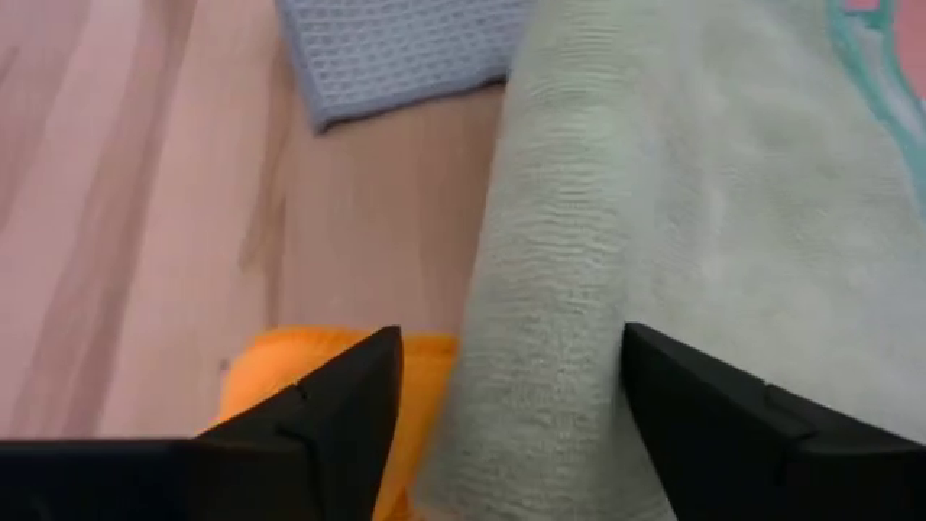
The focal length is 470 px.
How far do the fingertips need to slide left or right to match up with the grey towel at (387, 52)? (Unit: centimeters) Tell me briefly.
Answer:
Close to 4.4 centimeters to the left.
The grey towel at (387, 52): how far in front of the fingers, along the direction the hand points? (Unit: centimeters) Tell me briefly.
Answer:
11.9 centimeters along the approach axis.
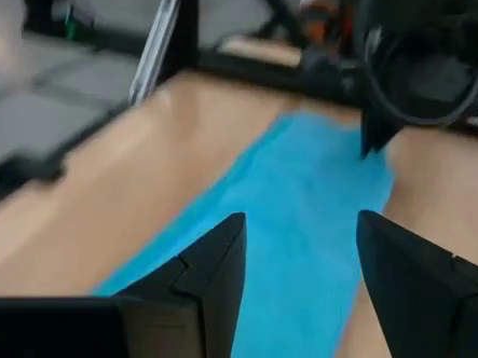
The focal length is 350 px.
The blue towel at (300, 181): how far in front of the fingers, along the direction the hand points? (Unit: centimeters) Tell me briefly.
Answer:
21.0 centimeters along the approach axis.
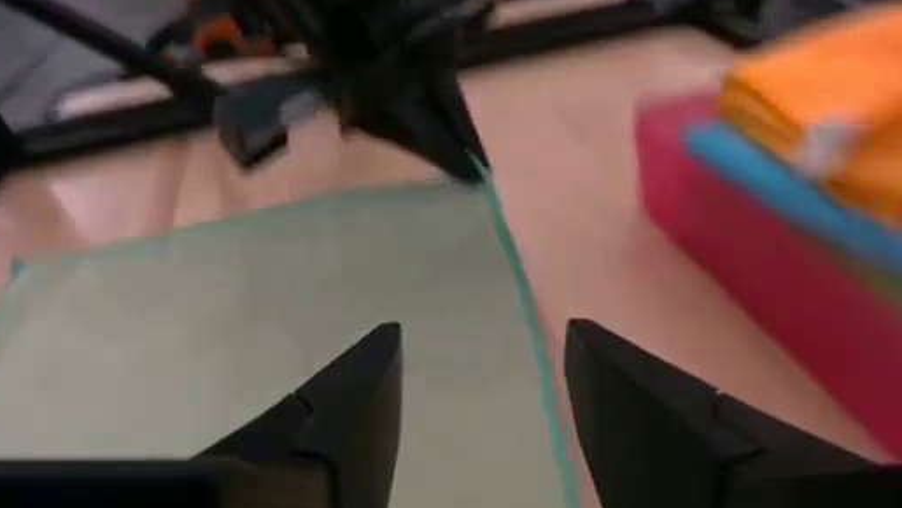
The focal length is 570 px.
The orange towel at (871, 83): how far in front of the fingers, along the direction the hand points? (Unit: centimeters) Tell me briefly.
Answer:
15.6 centimeters along the approach axis.
